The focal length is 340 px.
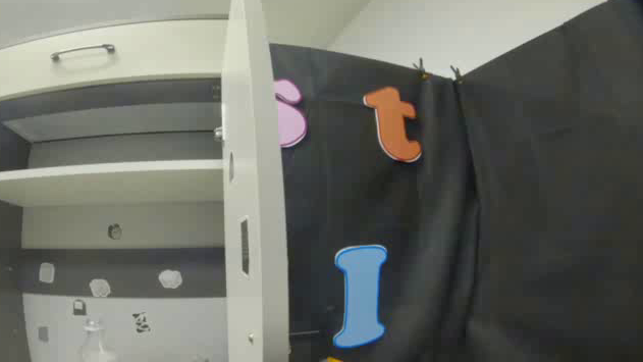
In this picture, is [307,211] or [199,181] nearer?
[199,181]

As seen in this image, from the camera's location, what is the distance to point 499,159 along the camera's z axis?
0.879 metres

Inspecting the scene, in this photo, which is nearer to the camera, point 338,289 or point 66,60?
point 66,60

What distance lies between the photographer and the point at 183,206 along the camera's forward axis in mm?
642

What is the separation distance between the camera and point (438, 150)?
3.236ft

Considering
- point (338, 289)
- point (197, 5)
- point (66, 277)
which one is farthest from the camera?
point (197, 5)

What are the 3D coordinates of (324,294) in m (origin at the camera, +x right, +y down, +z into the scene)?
(0.018, 0.323, 0.787)

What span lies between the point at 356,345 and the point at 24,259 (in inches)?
33.67

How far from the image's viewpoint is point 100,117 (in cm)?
49.3

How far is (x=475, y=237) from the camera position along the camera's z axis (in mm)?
916

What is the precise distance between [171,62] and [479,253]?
95.3 centimetres

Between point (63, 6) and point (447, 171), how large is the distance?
179.3cm

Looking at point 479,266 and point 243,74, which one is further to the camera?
point 479,266

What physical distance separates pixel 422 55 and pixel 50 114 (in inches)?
51.07

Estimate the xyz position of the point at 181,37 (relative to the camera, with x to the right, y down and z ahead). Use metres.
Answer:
(-0.205, -0.279, 0.455)

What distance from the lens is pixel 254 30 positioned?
0.223m

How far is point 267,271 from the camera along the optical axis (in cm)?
17.4

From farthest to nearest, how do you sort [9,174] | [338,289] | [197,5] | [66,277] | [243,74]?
1. [197,5]
2. [338,289]
3. [66,277]
4. [9,174]
5. [243,74]

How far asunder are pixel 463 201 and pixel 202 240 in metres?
0.756

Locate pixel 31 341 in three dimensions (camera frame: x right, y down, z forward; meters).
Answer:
(-0.587, 0.368, 0.391)

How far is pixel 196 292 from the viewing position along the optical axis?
0.603 m

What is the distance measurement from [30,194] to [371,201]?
0.799 metres

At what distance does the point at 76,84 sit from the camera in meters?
0.370
